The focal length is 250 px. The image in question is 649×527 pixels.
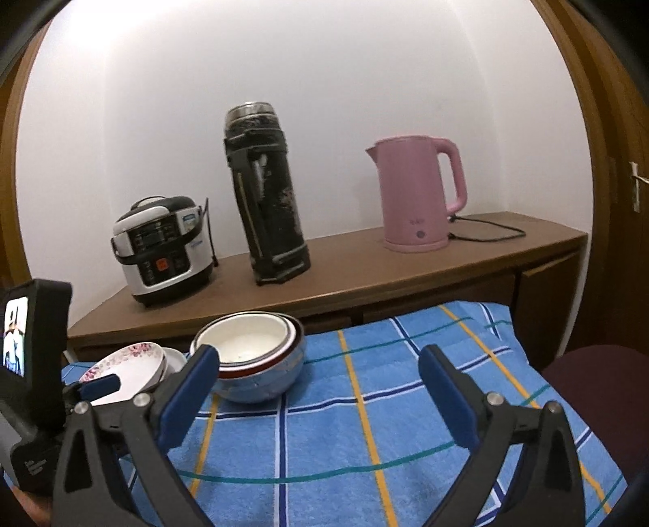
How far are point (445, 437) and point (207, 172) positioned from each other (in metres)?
0.792

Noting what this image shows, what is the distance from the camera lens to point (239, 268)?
575mm

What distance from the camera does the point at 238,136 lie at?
13.58 inches

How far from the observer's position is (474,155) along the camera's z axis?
2.161 ft

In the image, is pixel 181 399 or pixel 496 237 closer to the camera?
pixel 181 399

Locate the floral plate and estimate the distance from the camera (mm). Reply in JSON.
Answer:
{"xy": [125, 365], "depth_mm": 288}

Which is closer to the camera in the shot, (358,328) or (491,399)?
(491,399)

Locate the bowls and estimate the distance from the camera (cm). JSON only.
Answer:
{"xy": [247, 345], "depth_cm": 28.7}

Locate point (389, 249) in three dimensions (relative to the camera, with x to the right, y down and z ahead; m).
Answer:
(0.152, -0.058, 0.504)

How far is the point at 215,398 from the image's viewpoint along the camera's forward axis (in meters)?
0.246

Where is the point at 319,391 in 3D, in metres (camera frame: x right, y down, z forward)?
(0.003, 0.120, 0.240)

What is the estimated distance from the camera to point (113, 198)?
62.7 centimetres

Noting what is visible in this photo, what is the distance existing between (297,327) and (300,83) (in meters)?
0.702

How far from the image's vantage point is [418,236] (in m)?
0.441

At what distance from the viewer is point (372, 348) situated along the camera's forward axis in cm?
29.1

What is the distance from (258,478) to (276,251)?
34.3 cm

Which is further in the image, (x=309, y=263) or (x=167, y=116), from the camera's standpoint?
(x=167, y=116)

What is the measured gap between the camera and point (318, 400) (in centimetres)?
23.0

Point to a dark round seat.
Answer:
(600, 385)

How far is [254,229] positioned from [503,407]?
392 mm
